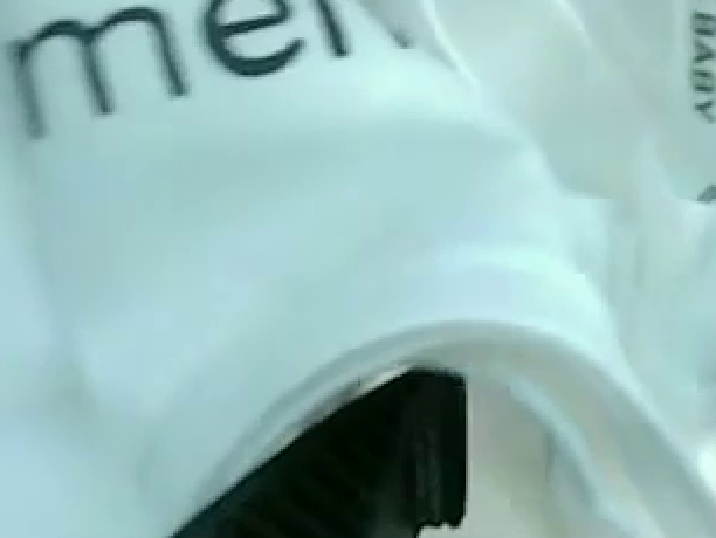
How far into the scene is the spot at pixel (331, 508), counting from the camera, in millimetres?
roughly 104 mm
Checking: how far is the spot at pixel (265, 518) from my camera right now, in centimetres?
roughly 10.2 cm
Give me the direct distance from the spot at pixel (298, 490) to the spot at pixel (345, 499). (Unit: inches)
roughly 0.2 in
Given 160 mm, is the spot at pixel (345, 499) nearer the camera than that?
yes
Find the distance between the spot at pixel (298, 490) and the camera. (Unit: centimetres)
roughly 10.6 cm
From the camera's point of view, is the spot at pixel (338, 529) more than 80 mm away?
yes
